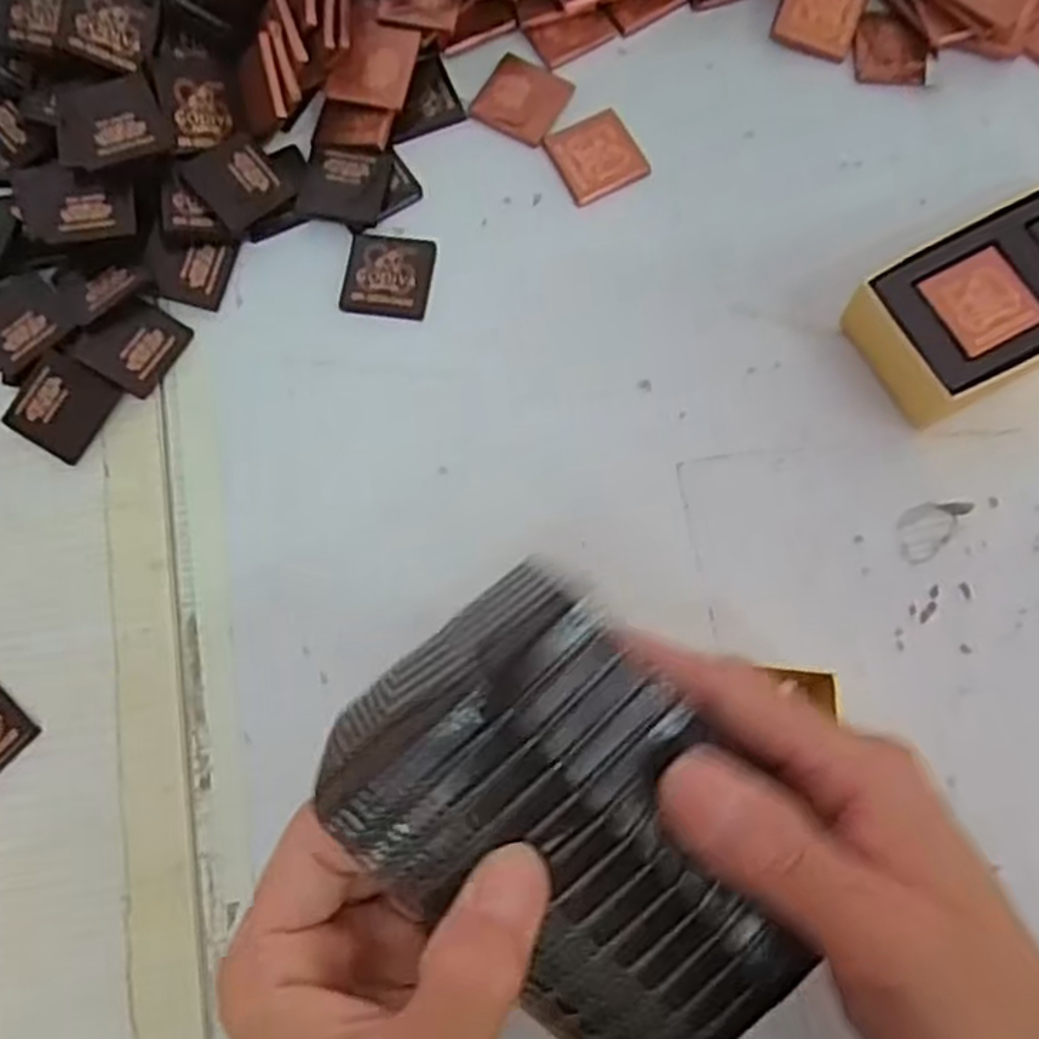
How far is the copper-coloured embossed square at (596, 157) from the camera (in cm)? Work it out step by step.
Edges: (560, 175), (634, 139)
True span ≈ 3.4 cm
Span in pixels = √((634 - 560)² + (175 - 139)²) = 82 px
Focal length ≈ 960 px
Depth = focal length · true span / span in pixels = 960 · 3.4 / 82 = 39.8 cm
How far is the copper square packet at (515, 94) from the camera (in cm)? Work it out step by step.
Edges: (485, 81), (557, 120)
True span ≈ 3.4 cm
Span in pixels = √((557 - 485)² + (120 - 81)²) = 82 px
Depth = focal length · true span / span in pixels = 960 · 3.4 / 82 = 39.8 cm
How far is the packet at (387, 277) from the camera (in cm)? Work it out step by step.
Edges: (345, 271), (432, 282)
True span ≈ 3.5 cm
Span in pixels = √((432 - 345)² + (282 - 271)²) = 88 px
Depth = focal length · true span / span in pixels = 960 · 3.5 / 88 = 38.2 cm
